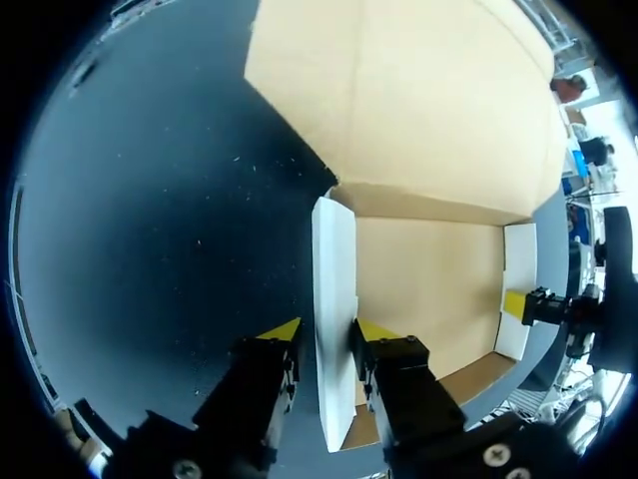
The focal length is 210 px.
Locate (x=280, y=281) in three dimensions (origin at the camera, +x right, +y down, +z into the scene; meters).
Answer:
(-0.022, 0.023, 0.113)

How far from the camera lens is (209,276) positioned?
0.106 metres

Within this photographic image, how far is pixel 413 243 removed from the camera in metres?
0.127

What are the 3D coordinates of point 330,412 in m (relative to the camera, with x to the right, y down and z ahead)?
(0.006, 0.105, 0.096)

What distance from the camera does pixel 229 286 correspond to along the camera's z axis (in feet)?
0.353

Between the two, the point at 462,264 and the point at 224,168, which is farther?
the point at 462,264

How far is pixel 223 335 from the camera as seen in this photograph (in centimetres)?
10.5

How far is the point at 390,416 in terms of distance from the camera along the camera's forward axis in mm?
44

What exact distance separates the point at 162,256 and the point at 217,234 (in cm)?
4.0

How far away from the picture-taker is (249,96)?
0.114 metres

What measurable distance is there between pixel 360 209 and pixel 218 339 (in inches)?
4.51

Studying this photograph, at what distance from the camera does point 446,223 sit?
5.40 inches

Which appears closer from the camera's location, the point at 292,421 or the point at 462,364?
the point at 292,421

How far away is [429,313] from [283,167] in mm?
139

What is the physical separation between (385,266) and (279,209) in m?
0.072

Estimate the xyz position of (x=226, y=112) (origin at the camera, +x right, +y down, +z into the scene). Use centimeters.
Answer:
(-6.2, -8.5, 11.1)

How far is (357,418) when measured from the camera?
106 millimetres

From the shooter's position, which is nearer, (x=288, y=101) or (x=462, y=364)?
(x=288, y=101)

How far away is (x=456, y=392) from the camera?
11.0cm

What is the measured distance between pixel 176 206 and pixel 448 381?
0.246 m

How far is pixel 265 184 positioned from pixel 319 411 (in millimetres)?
157
